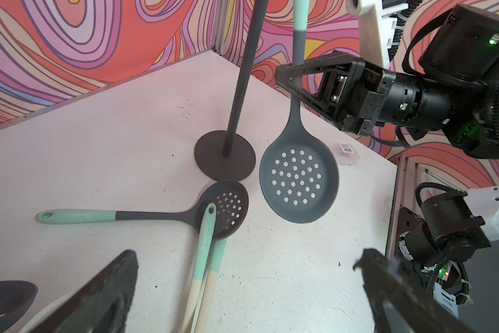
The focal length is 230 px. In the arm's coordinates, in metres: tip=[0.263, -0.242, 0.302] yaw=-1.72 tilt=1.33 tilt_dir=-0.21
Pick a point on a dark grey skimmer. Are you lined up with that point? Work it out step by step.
Dark grey skimmer: at (298, 180)
Spot straight below the gripper: below the picture
Gap right in the picture ≈ 0.096 m
Gap up in the picture ≈ 0.144 m
Picture right, in the arm's axes = (cos(yaw), sin(yaw)) = (cos(-1.72), sin(-1.72)) = (-0.149, -0.989)
Picture up, in the arm's axes = (-sin(yaw), cos(yaw)) = (0.989, -0.149)
Move = gap right × picture right + gap up × picture up = 0.096 × (-0.149, -0.989) + 0.144 × (0.989, -0.149) = (0.128, -0.116) m
Target = tip + move = (0.263, -0.242) + (0.128, -0.116) = (0.391, -0.358) m
Distance to move = √(0.128² + (-0.116)²) = 0.173 m
Lined up (within 0.02 m)? 0.173 ≥ 0.02, so no
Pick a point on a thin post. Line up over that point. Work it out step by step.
Thin post: at (250, 48)
Spot straight below the gripper: below the picture
Gap right in the picture ≈ 0.013 m
Gap up in the picture ≈ 0.305 m
Picture right, in the arm's axes = (cos(yaw), sin(yaw)) = (cos(-1.72), sin(-1.72)) = (-0.149, -0.989)
Picture up, in the arm's axes = (-sin(yaw), cos(yaw)) = (0.989, -0.149)
Move = gap right × picture right + gap up × picture up = 0.013 × (-0.149, -0.989) + 0.305 × (0.989, -0.149) = (0.300, -0.058) m
Target = tip + move = (0.263, -0.242) + (0.300, -0.058) = (0.563, -0.300) m
Distance to move = √(0.300² + (-0.058)²) = 0.306 m
Already lined up (within 0.02 m)? 0.306 ≥ 0.02, so no
